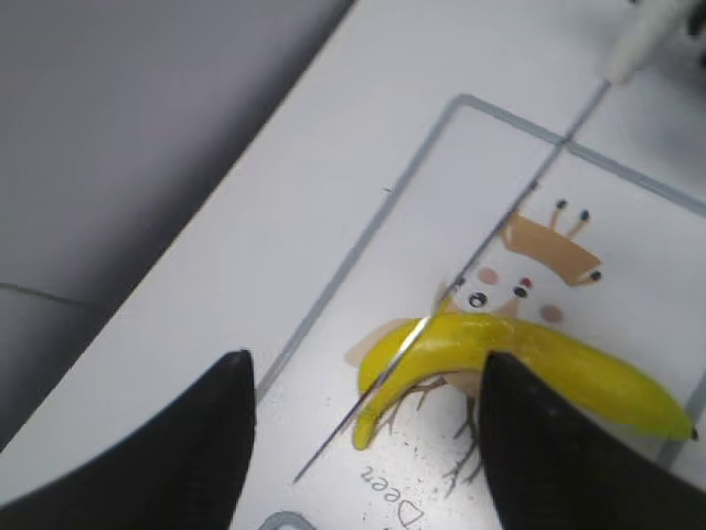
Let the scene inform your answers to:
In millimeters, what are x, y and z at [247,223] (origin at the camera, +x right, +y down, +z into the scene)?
(-81, -19, 404)

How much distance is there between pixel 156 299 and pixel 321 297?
130 mm

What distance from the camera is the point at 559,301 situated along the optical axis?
33.9cm

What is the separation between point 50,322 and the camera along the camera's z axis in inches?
16.26

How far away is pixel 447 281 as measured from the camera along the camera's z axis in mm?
355

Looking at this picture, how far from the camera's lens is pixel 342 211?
0.389 m

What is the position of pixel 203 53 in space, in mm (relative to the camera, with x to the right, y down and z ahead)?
(-109, -139, 387)

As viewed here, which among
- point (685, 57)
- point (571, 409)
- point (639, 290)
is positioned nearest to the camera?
point (571, 409)

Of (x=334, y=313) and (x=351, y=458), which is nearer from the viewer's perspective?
(x=351, y=458)

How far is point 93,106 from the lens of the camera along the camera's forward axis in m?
0.345

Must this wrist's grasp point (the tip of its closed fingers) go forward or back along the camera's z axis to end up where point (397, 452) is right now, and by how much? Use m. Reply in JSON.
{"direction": "forward", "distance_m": 0.211}

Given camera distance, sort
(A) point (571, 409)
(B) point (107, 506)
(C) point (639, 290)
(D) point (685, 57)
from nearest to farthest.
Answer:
(B) point (107, 506)
(A) point (571, 409)
(C) point (639, 290)
(D) point (685, 57)

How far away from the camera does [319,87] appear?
42.1cm

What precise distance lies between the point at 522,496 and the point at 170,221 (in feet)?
1.279

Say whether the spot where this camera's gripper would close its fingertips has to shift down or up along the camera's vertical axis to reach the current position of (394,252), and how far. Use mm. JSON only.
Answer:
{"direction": "up", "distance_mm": 30}

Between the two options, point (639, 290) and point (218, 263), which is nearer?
point (639, 290)

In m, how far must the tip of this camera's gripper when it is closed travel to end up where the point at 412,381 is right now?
0.215

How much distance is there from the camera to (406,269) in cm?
36.3

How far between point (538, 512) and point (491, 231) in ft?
0.920

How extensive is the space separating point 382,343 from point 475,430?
7.6 centimetres

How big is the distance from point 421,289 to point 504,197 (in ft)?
0.273

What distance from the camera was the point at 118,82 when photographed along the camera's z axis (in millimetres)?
348

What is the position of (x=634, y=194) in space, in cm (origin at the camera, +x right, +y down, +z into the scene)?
(17.7, -3.4, 34.7)

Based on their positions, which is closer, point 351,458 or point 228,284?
point 351,458

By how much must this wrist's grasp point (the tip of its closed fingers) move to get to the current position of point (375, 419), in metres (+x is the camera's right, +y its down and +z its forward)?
(0.010, 0.073, 0.217)

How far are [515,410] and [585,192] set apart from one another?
0.952ft

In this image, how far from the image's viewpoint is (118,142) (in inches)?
14.72
